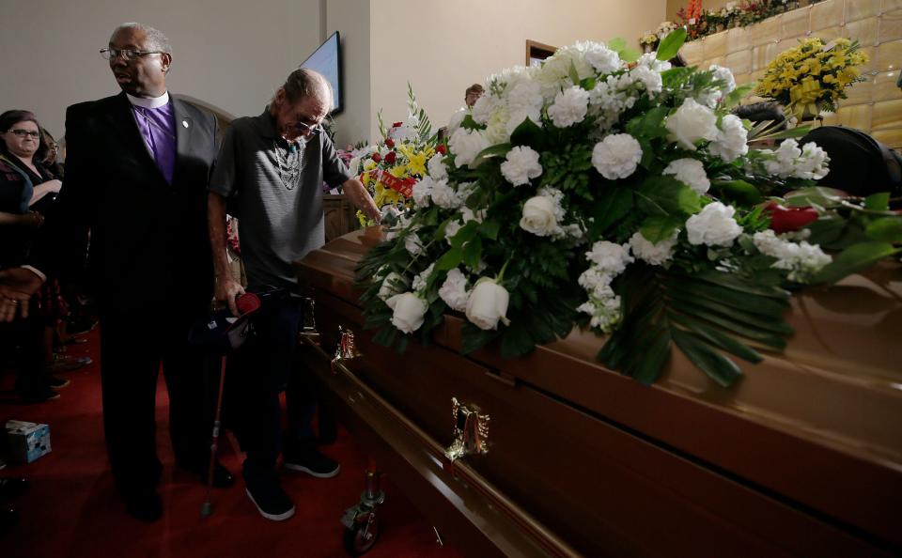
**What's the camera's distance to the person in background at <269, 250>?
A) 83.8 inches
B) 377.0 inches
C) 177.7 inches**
A

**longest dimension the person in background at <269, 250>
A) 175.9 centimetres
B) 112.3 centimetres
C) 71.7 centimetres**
A

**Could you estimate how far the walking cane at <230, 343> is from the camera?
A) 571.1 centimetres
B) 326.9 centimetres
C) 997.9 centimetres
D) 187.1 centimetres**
D

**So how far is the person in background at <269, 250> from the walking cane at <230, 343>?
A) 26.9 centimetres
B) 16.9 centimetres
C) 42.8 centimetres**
C

